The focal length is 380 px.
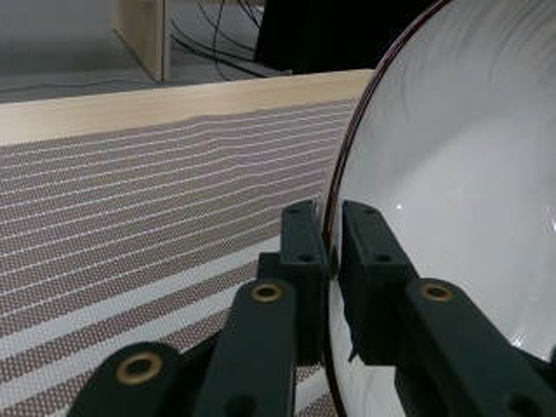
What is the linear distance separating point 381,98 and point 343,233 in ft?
0.17

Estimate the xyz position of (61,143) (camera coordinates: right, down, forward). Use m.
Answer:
(-0.164, -0.049, 0.294)

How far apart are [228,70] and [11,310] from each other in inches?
70.65

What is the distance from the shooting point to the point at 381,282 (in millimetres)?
74

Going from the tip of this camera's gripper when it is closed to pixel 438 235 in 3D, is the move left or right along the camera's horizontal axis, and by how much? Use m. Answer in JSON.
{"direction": "right", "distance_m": 0.055}

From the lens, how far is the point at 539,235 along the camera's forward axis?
0.17m

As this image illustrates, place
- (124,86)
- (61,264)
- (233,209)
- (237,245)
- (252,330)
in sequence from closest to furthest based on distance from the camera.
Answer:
(252,330)
(61,264)
(237,245)
(233,209)
(124,86)

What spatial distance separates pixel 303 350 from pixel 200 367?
0.077 feet

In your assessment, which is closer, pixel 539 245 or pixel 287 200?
pixel 539 245

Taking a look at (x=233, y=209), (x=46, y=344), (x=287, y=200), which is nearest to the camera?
(x=46, y=344)

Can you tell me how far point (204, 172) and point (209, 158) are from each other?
1.8 cm

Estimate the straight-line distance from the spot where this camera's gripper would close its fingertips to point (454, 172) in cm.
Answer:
7.9

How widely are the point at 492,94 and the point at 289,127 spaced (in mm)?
248

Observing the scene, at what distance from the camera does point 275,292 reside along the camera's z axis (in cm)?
7.2

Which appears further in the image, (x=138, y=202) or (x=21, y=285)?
(x=138, y=202)

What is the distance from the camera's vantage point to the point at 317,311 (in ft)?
0.26

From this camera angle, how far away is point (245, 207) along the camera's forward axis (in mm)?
286

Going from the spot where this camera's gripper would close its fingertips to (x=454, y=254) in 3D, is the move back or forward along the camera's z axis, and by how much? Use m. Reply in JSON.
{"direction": "forward", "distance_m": 0.053}

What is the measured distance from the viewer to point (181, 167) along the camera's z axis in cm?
30.4

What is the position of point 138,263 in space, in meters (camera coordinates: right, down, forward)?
(-0.084, 0.033, 0.233)

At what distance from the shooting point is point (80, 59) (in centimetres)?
164.5

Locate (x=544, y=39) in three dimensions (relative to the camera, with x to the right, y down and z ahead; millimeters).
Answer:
(102, -65, 138)

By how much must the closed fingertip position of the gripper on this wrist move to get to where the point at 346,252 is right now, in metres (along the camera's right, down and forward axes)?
(0.001, 0.003, -0.023)

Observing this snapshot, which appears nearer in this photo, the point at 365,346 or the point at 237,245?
the point at 365,346

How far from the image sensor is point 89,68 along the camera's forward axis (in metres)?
1.61

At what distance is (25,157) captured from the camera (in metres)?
0.28

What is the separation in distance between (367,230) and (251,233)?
18.6 cm
